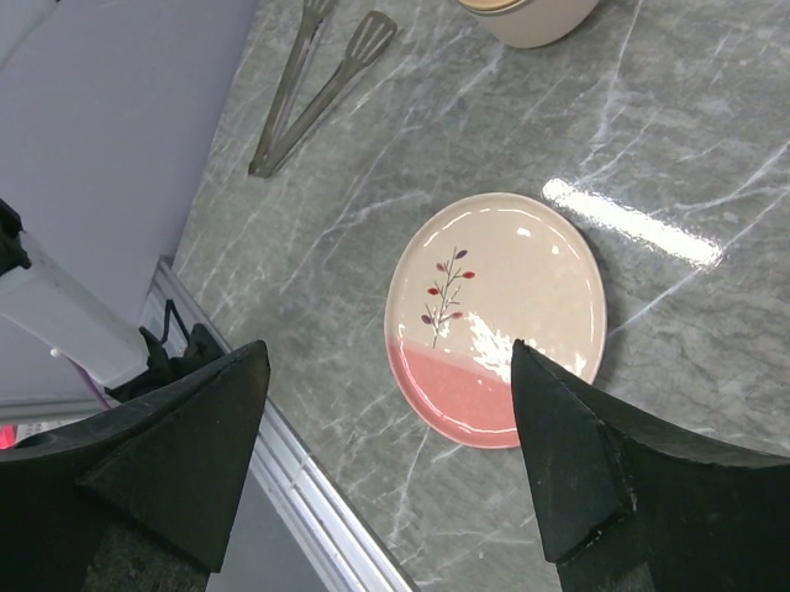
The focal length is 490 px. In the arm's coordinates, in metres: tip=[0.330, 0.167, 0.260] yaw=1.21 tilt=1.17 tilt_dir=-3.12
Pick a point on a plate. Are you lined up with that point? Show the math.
Plate: pixel (498, 270)
Going straight down, the gripper lands at: (636, 361)
Offset right in the image ≈ -0.100 m
Offset up in the image ≈ 0.076 m
Image right, in the arm's axes = (cos(yaw), sin(yaw)) = (cos(1.21), sin(1.21)) = (0.353, 0.936)
Image up, in the arm's axes = (-sin(yaw), cos(yaw)) = (-0.936, 0.353)
Move = offset right * image right + offset up * image up = -0.100 * (0.353, 0.936) + 0.076 * (-0.936, 0.353) = (-0.106, -0.067) m
New position = tip + move = (0.330, 0.167) + (-0.106, -0.067) = (0.224, 0.100) m
Distance to move = sqrt((-0.106)^2 + (-0.067)^2) = 0.125 m
Lined up (within 0.02 m)? 0.125 >= 0.02, so no
